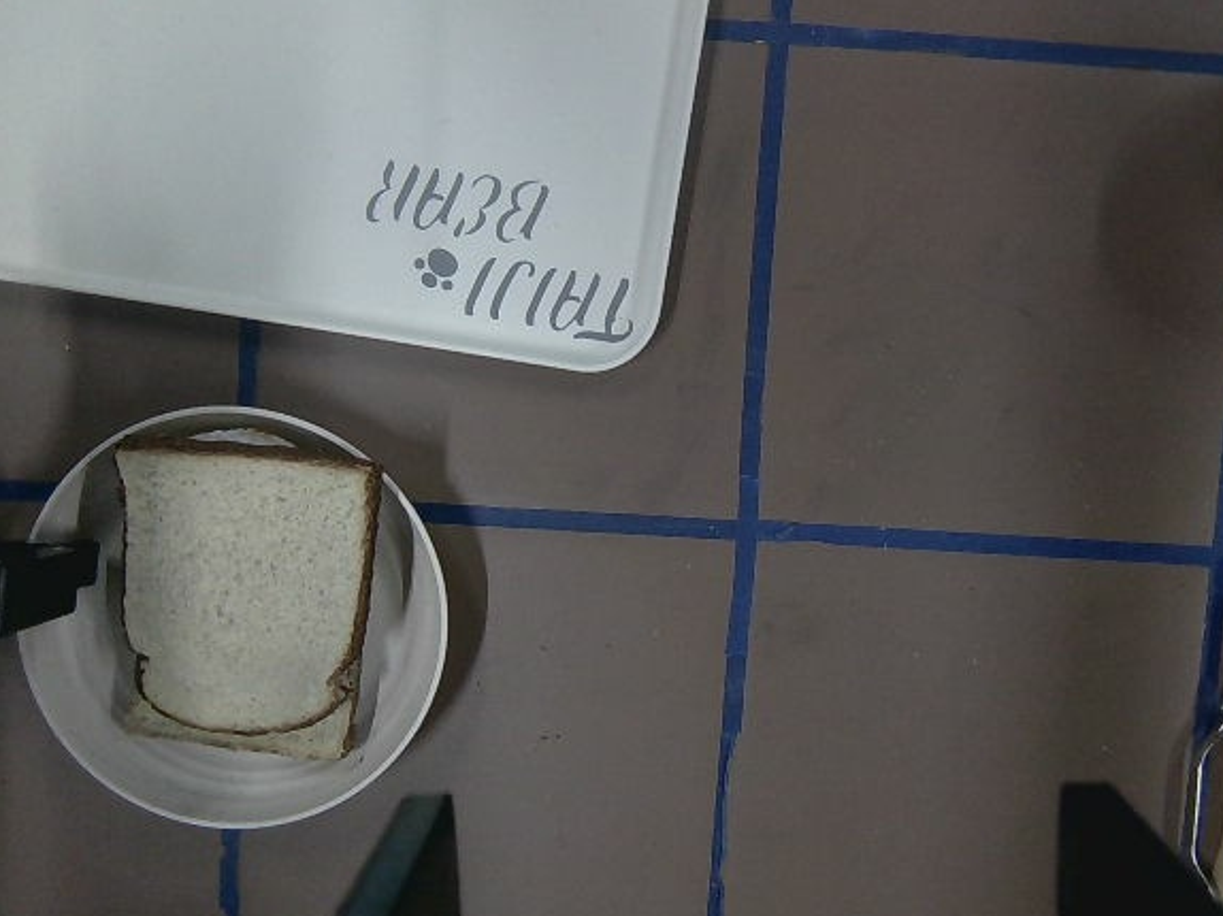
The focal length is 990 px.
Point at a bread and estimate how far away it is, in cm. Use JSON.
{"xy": [250, 540], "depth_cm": 43.6}
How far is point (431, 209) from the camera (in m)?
0.47
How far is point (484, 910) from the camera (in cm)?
49.8
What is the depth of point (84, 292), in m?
0.47
